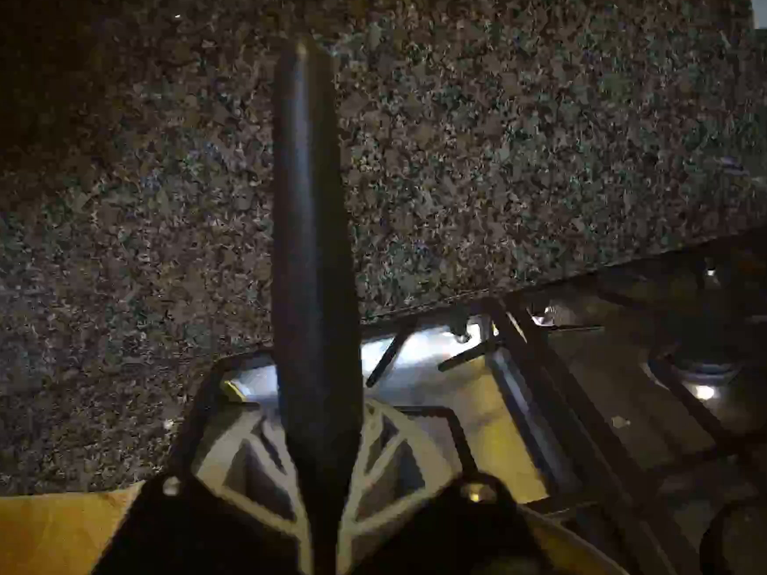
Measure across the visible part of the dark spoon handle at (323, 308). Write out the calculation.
Physical size ≈ 2.1 cm
Endpoints: (271, 311), (358, 307)
Apparent size = √((358 − 271)² + (311 − 307)²) = 87 px
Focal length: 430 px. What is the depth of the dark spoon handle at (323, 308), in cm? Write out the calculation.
Depth = focal length × physical size / apparent size = 430 × 2.1 / 87 = 10.4 cm
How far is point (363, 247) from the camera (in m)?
0.477
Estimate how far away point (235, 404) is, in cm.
39.2
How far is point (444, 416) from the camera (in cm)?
30.9
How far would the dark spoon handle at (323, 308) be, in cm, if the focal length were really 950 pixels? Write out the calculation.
Depth = focal length × physical size / apparent size = 950 × 2.1 / 87 = 22.9 cm
